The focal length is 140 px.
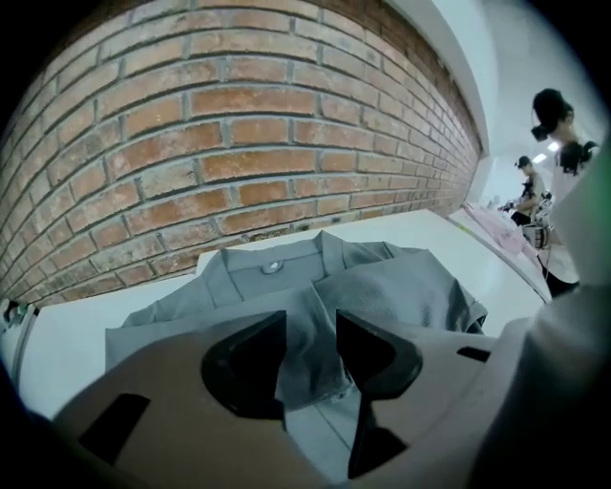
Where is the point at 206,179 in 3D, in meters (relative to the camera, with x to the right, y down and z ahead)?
(-0.187, -0.117, 0.219)

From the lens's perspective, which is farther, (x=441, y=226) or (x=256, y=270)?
(x=441, y=226)

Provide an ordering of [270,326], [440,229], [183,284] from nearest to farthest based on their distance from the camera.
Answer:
[270,326] → [183,284] → [440,229]

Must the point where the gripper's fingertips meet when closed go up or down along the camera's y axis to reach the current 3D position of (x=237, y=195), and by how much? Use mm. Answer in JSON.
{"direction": "up", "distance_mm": 149}

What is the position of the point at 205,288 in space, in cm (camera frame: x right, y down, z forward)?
(-15.2, 6.8, 18.1)

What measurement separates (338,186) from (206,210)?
12.50 inches

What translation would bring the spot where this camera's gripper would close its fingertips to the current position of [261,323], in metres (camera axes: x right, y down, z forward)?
(-0.035, -0.007, -0.036)

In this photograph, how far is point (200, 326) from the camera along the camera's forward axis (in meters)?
0.140

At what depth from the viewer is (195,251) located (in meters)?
0.278

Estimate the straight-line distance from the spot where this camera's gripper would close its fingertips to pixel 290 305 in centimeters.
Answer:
6.6

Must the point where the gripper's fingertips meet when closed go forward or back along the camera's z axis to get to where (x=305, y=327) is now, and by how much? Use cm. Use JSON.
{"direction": "forward", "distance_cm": 3.2}

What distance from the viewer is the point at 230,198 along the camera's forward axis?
0.853ft

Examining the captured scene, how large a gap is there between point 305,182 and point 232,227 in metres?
0.192

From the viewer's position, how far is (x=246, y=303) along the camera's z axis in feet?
0.557

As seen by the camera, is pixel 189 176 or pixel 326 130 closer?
pixel 189 176

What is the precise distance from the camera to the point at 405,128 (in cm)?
34.6

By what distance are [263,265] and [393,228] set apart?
339 millimetres

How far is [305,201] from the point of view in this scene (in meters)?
0.347

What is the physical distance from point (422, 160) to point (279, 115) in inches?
24.27

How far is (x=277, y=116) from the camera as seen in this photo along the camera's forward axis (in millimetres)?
213

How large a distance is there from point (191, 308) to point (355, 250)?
0.910ft

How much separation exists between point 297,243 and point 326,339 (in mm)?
184

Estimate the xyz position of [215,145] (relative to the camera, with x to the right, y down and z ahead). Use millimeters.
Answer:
(-162, -169, 195)

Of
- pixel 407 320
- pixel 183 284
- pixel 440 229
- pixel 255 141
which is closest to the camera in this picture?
pixel 407 320

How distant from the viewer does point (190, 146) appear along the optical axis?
17.5 centimetres

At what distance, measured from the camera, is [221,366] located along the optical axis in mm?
38
